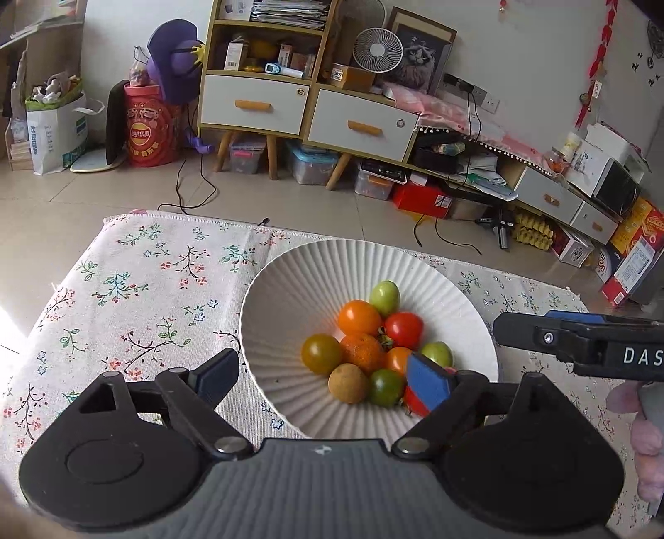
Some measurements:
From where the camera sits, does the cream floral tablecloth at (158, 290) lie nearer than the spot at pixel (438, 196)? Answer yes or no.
Yes.
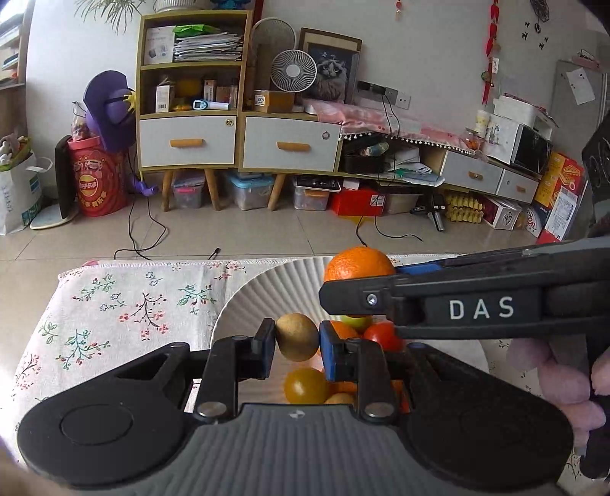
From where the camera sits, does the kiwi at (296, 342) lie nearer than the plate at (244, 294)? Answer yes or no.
Yes.
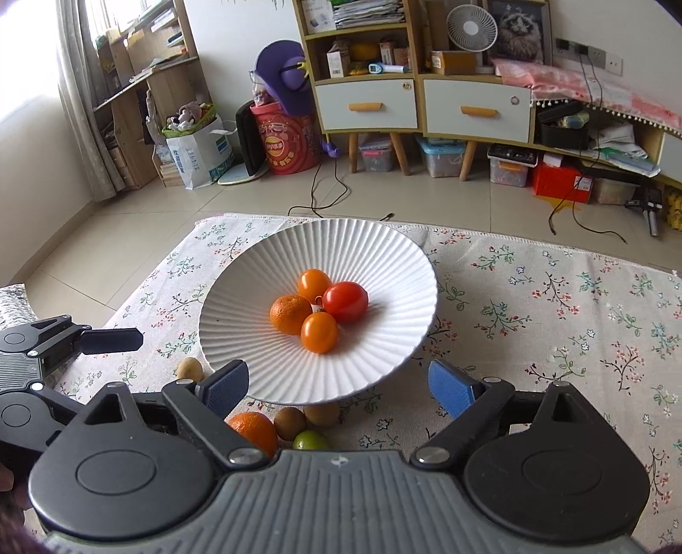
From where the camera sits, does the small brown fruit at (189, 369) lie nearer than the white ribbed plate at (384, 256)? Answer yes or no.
Yes.
